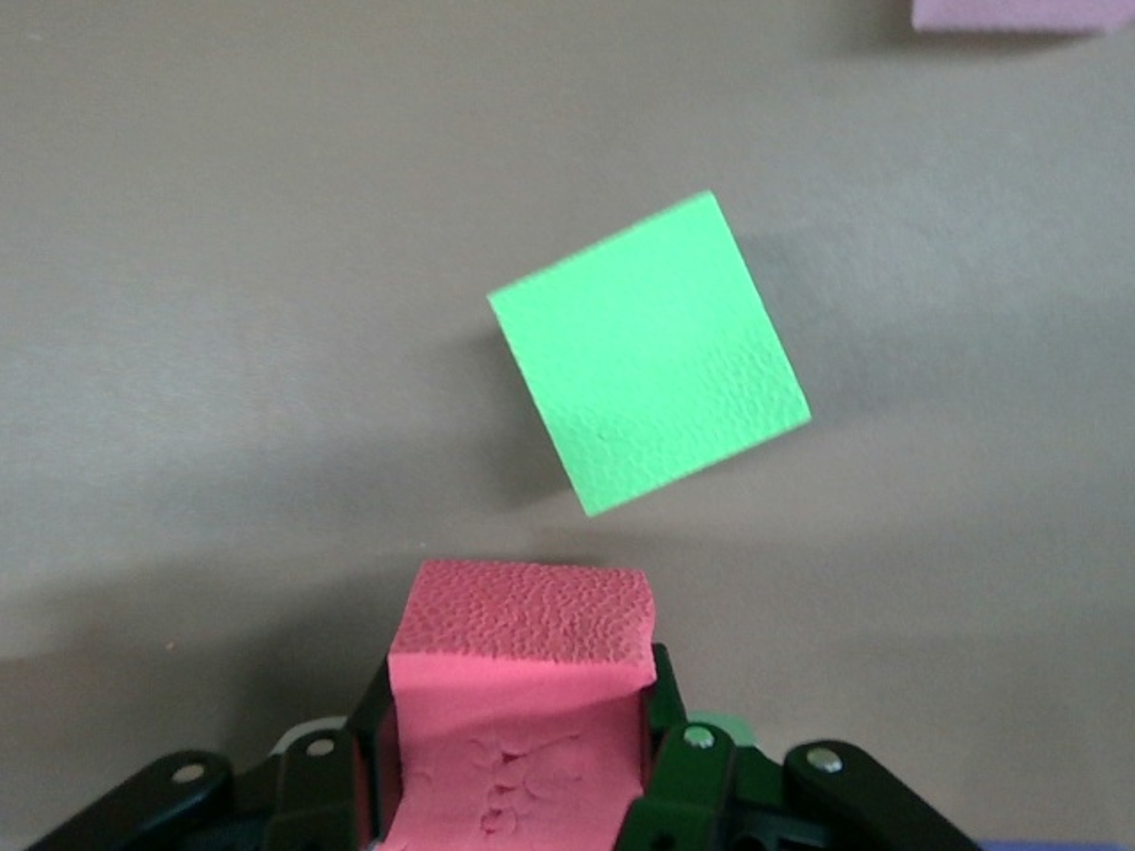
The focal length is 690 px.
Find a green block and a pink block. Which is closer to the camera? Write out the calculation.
Green block: pixel (644, 344), depth ≈ 16.7 cm
Pink block: pixel (522, 663), depth ≈ 13.0 cm
Depths: 13.0 < 16.7
Closer to the camera: pink block
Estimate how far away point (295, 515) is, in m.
0.24
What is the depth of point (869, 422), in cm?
22.4
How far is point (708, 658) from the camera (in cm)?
23.3
